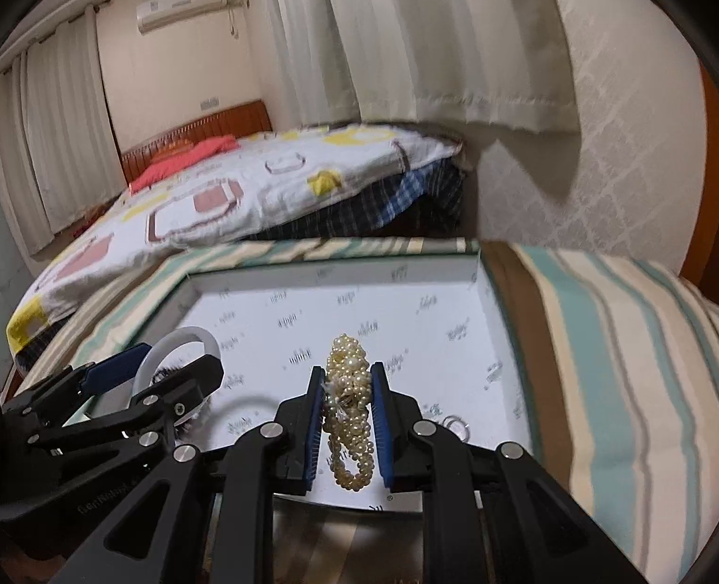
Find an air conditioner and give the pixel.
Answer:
(181, 6)

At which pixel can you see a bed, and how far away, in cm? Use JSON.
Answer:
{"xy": [242, 184], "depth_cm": 67.1}

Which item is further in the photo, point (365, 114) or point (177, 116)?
point (177, 116)

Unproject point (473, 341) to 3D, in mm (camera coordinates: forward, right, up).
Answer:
(208, 89, -38)

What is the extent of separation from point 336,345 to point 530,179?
771 mm

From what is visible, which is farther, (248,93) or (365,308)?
(248,93)

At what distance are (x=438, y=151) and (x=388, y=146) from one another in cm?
15.3

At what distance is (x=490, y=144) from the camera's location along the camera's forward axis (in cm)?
69.1

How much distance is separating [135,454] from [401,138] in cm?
90.4

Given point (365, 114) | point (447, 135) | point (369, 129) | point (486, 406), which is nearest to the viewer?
point (486, 406)

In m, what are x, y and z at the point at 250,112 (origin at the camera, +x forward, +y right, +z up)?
(2.106, -0.958, 1.640)

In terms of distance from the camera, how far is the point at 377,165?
696 mm

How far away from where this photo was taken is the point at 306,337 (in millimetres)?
240

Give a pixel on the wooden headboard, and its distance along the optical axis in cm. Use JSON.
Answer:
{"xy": [199, 123], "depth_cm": 191.1}

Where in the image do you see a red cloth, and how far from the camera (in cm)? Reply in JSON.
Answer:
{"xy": [190, 159], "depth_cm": 164.1}

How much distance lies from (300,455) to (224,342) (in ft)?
0.693

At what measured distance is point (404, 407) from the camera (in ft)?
0.285

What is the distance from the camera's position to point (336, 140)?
83.8 centimetres

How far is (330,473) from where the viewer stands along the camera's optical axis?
143 mm

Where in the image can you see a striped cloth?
(608, 339)

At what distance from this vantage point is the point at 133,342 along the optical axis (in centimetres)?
21.8

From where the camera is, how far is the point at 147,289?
1.220 ft
